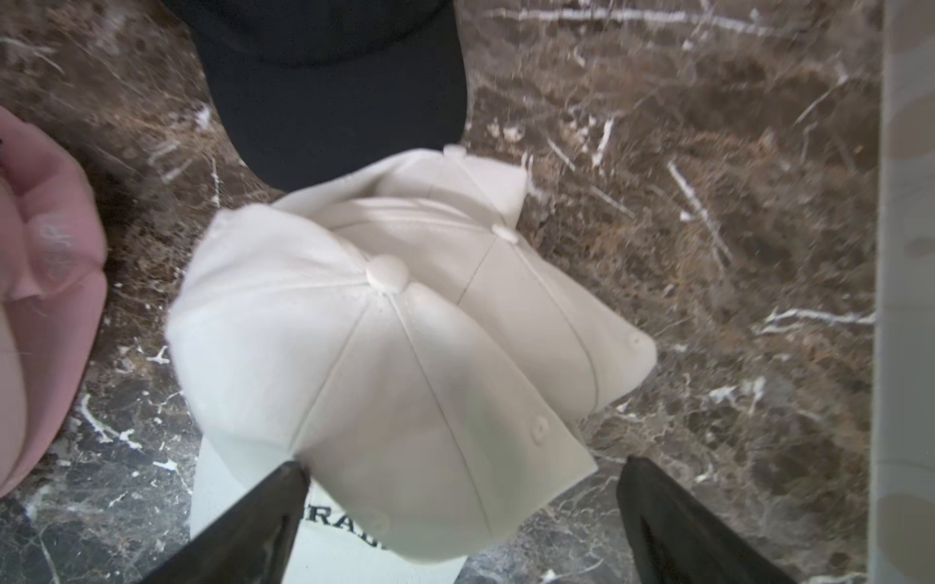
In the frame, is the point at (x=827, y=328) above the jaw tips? Yes.
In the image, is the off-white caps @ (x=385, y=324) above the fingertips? Yes.
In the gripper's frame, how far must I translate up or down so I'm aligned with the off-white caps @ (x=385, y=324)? Up 3.2 centimeters.
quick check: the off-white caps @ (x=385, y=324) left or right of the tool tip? left
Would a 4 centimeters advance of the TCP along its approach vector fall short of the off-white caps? No.
